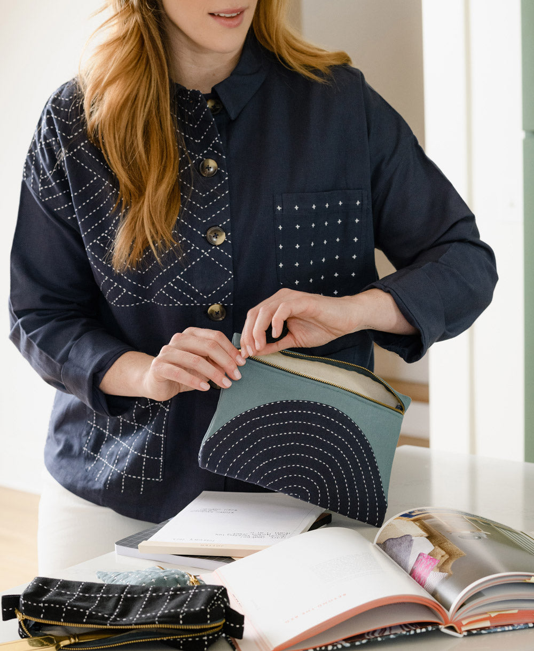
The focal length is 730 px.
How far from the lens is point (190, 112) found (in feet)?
3.92

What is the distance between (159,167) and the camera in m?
1.16

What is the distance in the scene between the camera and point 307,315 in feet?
3.26

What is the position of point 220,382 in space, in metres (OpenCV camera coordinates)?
(-0.06, 0.07, 0.94)

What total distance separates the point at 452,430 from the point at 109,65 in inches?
60.9

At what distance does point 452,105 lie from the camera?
2.10 metres

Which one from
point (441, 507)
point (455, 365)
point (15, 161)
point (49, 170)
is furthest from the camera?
point (15, 161)

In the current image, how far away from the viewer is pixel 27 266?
1226 millimetres

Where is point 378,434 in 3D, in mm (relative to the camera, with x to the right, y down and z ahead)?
(150, 146, 986)

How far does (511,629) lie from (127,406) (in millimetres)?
686

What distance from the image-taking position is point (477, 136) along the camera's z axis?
210 cm

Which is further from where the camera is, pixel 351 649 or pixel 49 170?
pixel 49 170

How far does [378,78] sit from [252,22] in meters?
1.12

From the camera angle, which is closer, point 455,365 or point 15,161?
point 455,365

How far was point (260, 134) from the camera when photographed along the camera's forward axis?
1.19 metres

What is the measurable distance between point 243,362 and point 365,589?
35 centimetres

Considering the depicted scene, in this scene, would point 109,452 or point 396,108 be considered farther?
point 396,108

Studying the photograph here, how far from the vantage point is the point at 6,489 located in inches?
146

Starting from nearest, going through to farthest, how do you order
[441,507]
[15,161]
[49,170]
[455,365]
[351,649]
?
[351,649]
[441,507]
[49,170]
[455,365]
[15,161]

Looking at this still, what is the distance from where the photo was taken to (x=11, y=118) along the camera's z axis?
346cm

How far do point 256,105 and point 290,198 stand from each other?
173 millimetres

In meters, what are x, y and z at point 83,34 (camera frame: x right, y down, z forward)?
(-0.80, -1.27, 3.20)

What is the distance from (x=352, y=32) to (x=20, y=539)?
235 centimetres
